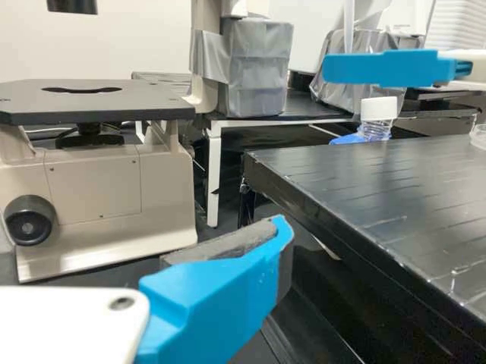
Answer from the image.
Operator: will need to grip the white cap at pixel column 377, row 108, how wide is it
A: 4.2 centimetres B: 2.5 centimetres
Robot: B
